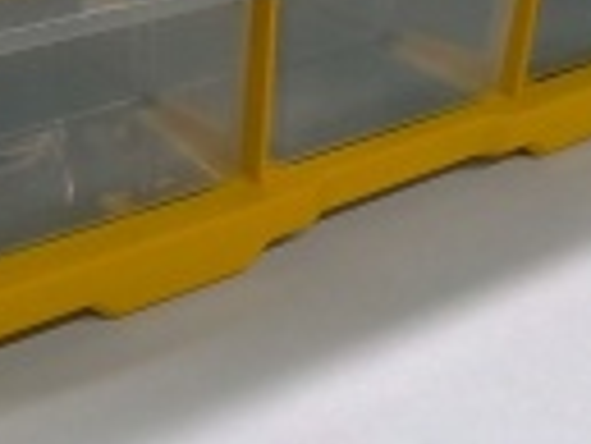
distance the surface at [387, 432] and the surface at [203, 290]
~0.073 m
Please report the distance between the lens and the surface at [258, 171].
~0.317 m
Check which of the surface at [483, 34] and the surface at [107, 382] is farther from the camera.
The surface at [483, 34]
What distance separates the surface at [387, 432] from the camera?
~0.270 m
